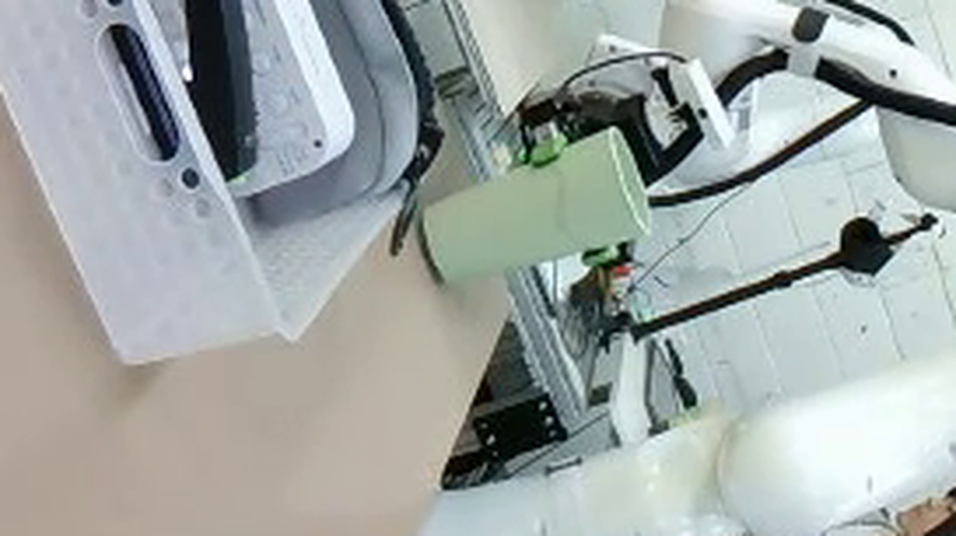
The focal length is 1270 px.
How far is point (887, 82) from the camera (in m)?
1.009
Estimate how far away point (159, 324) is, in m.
0.471
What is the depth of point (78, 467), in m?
0.434
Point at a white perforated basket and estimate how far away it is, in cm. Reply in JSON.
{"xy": [183, 275], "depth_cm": 46.0}
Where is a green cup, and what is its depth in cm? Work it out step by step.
Location: (572, 204)
Endpoints: (519, 170), (549, 260)
Apparent span = sqrt((549 - 519)^2 + (260 - 170)^2) = 95 px
Real span: about 7.1 cm
Depth = focal length * real span / apparent span = 1270 * 7.1 / 95 = 94.9 cm
